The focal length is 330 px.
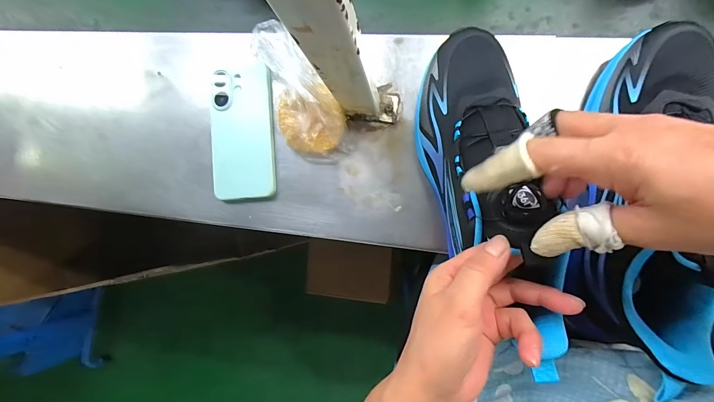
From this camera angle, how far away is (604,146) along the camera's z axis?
0.545 ft

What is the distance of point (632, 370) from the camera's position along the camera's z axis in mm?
244

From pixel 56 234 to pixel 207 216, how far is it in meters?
0.90

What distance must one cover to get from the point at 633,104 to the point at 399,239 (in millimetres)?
240

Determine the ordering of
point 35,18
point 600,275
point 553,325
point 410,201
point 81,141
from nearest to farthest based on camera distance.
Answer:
point 553,325
point 600,275
point 410,201
point 81,141
point 35,18

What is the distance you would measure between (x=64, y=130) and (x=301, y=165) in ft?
1.10

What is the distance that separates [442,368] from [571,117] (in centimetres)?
16.6

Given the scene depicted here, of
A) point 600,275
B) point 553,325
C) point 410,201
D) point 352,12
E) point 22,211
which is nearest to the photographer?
point 352,12

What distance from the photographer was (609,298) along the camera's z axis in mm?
255

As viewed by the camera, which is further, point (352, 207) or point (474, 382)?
point (352, 207)

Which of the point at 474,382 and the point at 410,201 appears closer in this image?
the point at 474,382

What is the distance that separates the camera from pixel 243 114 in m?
0.39

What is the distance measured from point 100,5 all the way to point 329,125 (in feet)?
1.38

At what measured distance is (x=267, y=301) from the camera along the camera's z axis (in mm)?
1224

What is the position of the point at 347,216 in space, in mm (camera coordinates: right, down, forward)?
(-11, 18, 380)

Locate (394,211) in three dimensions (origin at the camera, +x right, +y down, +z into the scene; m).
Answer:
(0.042, 0.012, 0.367)

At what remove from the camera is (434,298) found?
218mm

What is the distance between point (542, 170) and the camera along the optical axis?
7.20 inches

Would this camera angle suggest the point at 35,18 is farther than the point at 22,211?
No

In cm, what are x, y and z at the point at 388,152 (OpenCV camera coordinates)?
(3.5, -5.4, 36.9)

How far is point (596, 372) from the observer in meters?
0.24

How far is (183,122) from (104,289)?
0.97m

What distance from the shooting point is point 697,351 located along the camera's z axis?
22.2 centimetres
